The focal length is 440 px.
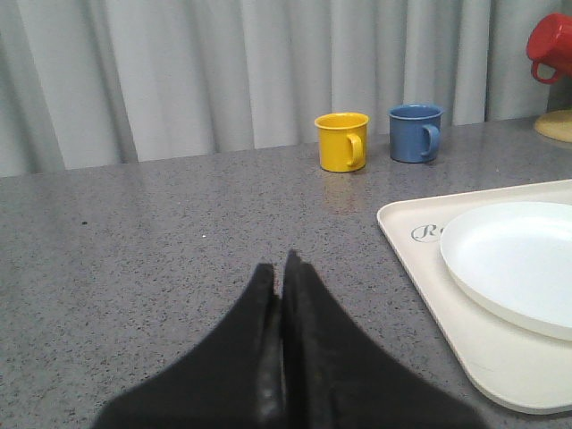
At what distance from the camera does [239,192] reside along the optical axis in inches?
23.03

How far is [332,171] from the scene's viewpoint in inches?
24.48

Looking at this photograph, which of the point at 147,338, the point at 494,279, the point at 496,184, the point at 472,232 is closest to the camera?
the point at 147,338

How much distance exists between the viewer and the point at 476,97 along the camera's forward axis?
0.74m

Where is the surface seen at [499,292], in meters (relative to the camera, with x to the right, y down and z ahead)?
(0.169, 0.078, 0.352)

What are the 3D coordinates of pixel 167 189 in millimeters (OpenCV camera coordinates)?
(-167, -7, 613)

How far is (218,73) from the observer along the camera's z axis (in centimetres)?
70.1

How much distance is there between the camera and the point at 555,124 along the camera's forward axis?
0.68 m

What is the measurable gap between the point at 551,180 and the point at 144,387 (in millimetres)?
587

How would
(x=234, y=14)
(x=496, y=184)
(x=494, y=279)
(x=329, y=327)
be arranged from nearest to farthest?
(x=329, y=327), (x=494, y=279), (x=496, y=184), (x=234, y=14)

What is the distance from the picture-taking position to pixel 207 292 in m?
0.39

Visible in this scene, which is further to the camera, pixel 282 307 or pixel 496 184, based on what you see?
pixel 496 184

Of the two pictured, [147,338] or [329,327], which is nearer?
[329,327]

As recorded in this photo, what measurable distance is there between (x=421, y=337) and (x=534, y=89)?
0.60 m

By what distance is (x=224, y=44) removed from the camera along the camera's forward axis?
68.0 cm

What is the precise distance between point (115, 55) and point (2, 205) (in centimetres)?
26.6

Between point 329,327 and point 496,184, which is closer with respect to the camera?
point 329,327

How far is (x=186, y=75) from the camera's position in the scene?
680mm

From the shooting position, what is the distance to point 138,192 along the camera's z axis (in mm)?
616

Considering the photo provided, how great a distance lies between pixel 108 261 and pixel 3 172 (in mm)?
392

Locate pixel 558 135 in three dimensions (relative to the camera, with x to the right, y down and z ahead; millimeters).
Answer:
(401, -88, 653)

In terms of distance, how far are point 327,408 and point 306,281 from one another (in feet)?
0.14
